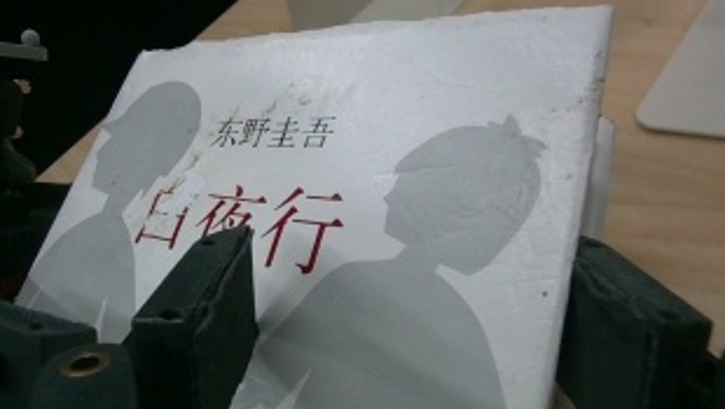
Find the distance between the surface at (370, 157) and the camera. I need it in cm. Roughly 10.9 centimeters.
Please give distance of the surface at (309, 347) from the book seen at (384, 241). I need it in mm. Roughly 24 millimeters.
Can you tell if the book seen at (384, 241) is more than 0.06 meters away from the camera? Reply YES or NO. YES.
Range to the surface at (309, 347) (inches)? Roughly 3.7 inches.
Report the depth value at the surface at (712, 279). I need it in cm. Roughly 14.3 centimeters.
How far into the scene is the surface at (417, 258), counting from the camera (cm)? Roughly 9.2 centimeters.
